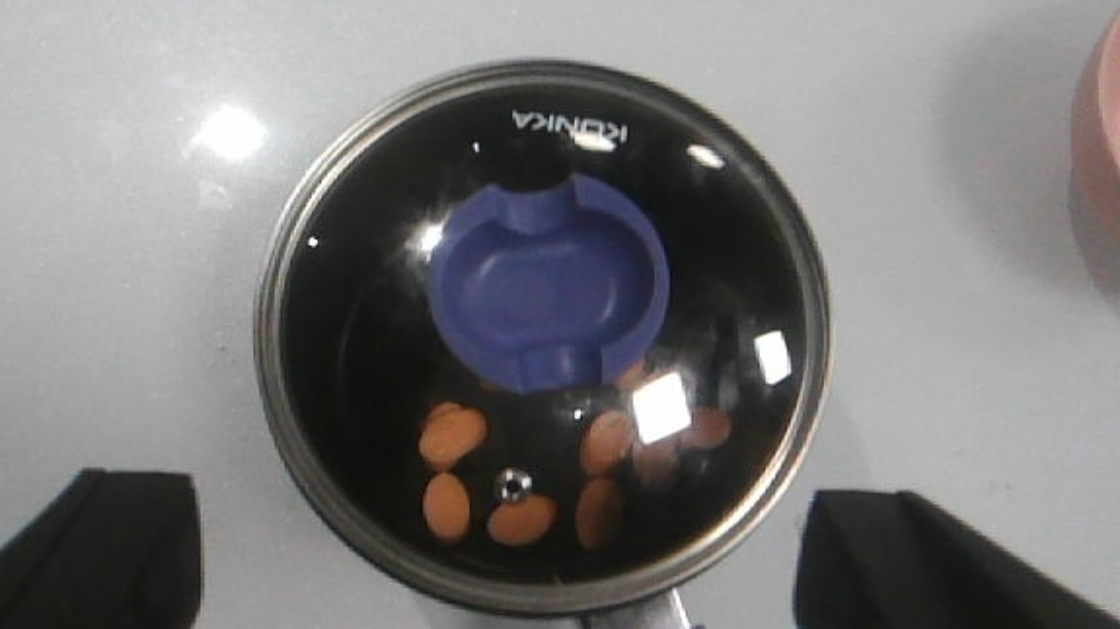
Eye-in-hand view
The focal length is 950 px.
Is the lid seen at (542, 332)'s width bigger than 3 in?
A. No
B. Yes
B. Yes
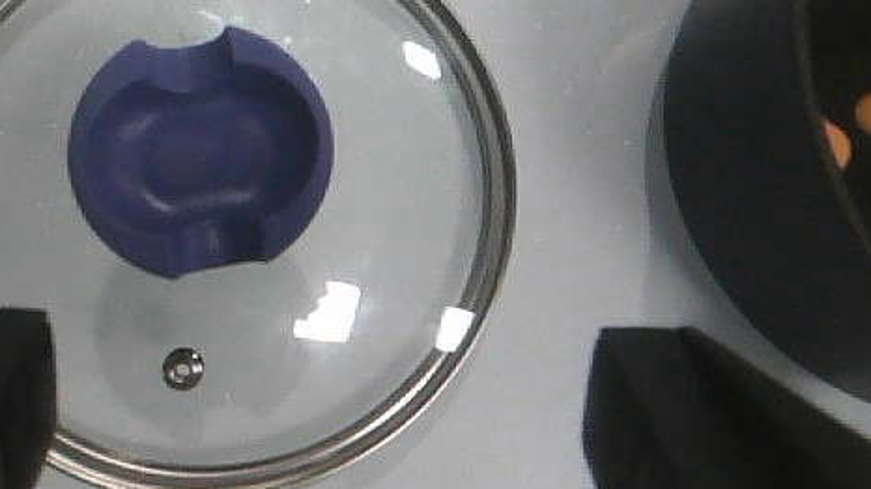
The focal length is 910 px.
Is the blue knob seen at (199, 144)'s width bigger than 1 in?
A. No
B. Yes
B. Yes
